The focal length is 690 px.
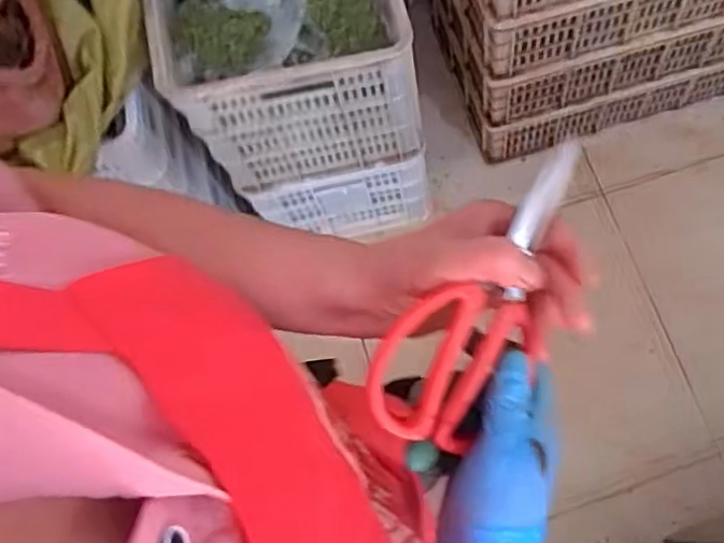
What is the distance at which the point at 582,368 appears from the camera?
54.35 inches

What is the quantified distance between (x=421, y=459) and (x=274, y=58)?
0.813 m

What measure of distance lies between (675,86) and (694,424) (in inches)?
29.02

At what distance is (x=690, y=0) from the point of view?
1171mm

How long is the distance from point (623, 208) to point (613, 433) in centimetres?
51.4

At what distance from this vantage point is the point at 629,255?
4.816ft

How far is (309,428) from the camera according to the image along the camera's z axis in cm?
30.4

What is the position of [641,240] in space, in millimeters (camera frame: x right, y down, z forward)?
(643, -72, 1474)

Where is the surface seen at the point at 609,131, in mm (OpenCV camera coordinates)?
(589, -329, 1539)

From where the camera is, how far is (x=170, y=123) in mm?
1104

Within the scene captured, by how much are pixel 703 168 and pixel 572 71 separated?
448 millimetres

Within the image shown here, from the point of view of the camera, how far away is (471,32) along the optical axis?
131.2 centimetres

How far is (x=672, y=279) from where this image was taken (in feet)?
4.705

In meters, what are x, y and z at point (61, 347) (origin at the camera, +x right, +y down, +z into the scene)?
(-0.095, 0.026, 0.249)

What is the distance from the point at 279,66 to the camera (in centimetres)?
102.6

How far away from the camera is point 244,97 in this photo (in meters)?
1.036
